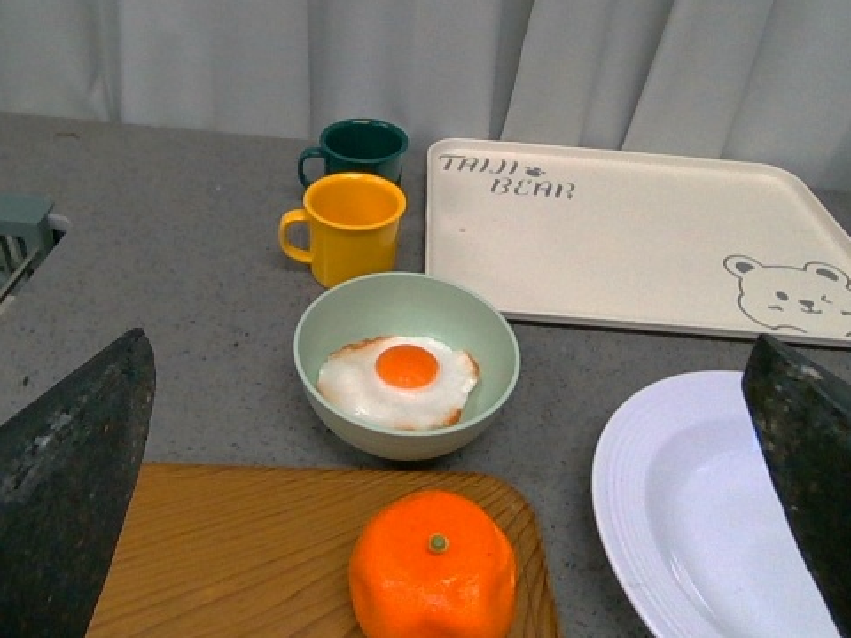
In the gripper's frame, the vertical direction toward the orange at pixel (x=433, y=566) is down.
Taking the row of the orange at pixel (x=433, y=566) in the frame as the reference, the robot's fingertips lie above it.
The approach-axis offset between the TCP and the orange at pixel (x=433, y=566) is 4 inches.
